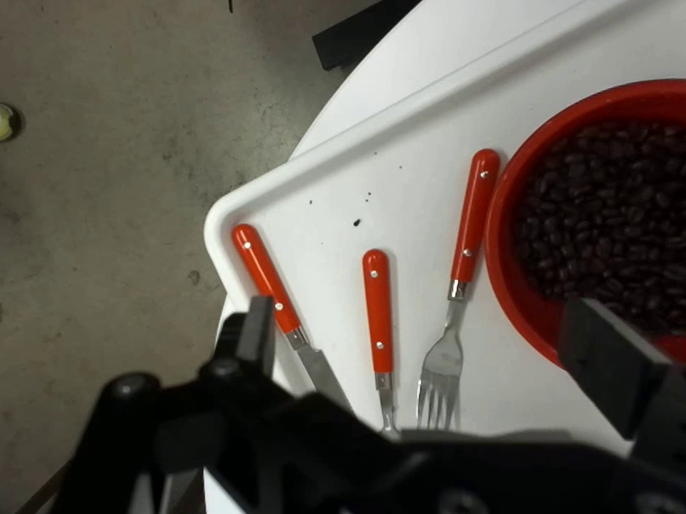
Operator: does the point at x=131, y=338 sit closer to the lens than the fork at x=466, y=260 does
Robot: No.
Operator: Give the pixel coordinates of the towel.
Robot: Towel not found.
